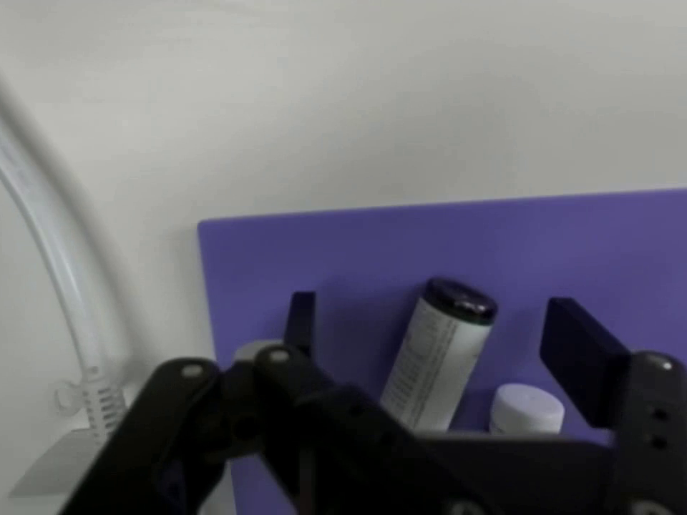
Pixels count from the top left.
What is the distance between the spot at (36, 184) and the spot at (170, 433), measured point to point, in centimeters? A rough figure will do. 11 centimeters
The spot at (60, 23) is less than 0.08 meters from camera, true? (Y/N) N
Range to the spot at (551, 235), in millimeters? 175 millimeters
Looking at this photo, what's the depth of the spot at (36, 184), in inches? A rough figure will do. 6 inches
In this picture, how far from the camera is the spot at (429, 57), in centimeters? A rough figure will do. 16 centimeters
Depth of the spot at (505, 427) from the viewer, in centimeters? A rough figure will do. 17 centimeters
